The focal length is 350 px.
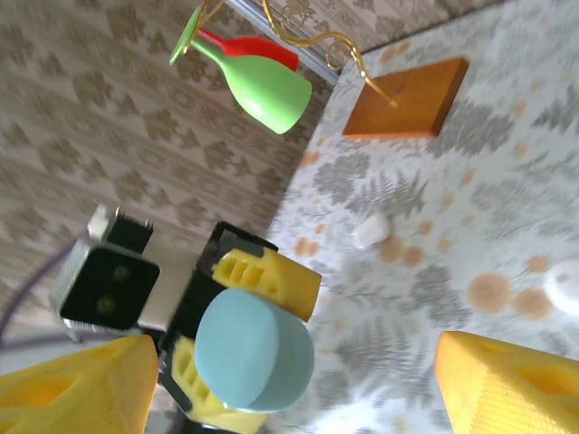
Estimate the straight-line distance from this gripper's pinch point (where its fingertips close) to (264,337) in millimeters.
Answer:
36

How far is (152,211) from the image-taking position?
2.465 ft

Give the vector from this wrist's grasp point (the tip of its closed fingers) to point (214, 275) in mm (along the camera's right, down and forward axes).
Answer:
(-43, -4, 98)

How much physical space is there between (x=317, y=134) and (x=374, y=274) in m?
0.40

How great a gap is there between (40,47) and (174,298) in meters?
0.66

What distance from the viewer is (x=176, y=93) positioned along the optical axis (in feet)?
2.42

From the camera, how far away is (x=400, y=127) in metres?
0.54

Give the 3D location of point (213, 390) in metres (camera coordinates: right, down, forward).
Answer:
(-0.030, 0.066, 0.133)

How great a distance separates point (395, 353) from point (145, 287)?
324mm

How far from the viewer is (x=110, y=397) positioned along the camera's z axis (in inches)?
2.82

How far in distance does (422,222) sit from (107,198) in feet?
1.96

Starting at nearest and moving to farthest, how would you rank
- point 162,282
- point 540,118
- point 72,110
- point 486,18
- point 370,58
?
point 162,282, point 540,118, point 486,18, point 72,110, point 370,58

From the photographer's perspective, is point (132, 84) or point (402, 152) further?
point (132, 84)

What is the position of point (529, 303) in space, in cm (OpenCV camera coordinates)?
(21.8, 7.9, 32.0)

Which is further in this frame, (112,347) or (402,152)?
(402,152)

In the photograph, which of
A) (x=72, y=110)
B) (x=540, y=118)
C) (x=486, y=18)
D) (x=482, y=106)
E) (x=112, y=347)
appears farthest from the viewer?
(x=72, y=110)

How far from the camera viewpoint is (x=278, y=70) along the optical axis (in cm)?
45.0

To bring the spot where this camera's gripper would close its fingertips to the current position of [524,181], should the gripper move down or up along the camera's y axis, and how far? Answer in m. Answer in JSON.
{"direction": "up", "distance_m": 0.073}

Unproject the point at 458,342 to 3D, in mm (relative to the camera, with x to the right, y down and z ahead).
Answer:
(39, 30, 83)

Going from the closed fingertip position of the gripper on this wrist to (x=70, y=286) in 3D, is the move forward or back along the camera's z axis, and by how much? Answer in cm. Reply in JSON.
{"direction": "forward", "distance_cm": 7.4}

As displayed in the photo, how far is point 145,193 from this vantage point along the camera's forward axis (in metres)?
0.74

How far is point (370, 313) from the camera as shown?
1.532 feet

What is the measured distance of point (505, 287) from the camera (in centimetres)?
34.3

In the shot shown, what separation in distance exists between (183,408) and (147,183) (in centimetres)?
64.8

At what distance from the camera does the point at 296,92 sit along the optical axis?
459 millimetres

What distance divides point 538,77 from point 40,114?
0.78 meters
